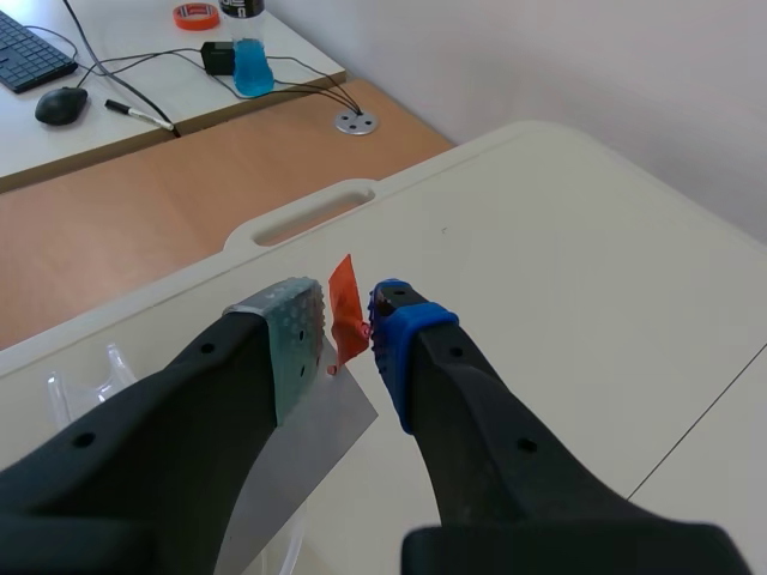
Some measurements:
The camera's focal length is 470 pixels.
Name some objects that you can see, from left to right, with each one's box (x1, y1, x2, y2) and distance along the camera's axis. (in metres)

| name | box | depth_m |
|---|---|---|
| black keyboard | [0, 11, 78, 93] | 0.809 |
| black computer mouse | [35, 87, 87, 126] | 0.727 |
| clear plastic holder | [47, 344, 138, 430] | 0.250 |
| black marker | [105, 99, 174, 132] | 0.762 |
| black power adapter | [200, 41, 235, 75] | 0.828 |
| blue plastic bottle | [219, 0, 274, 97] | 0.806 |

